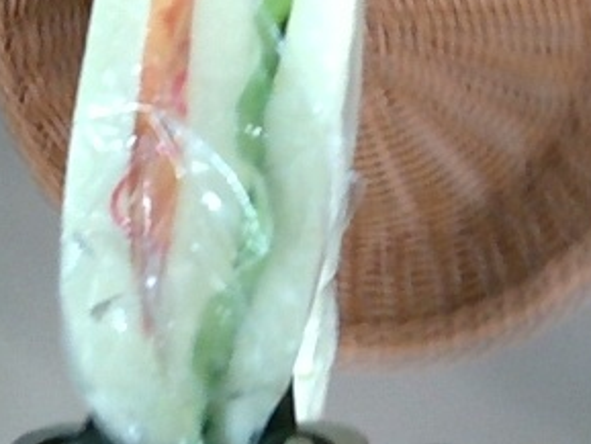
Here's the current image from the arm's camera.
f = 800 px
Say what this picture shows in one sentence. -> A plastic-wrapped sandwich with orange-red and green fillings is seen close up in front of a brown woven basket.
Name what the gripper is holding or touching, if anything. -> A wrapped sandwich
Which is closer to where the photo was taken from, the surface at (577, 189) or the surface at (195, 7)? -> The surface at (195, 7)
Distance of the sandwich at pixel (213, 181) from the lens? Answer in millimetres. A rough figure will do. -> 130 mm
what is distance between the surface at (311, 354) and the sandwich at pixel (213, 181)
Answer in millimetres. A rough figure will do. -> 34 mm
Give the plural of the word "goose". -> The plural of "goose" is "geese".
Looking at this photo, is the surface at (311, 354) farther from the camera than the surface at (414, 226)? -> No
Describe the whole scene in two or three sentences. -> A sandwich in clear wrapping fills much of the left and middle of the view, with orange-red and green fillings showing between pale slices of bread. Behind it is a round brown wicker basket on a plain grey surface. Dark parts of the gripper are visible at the bottom edge.
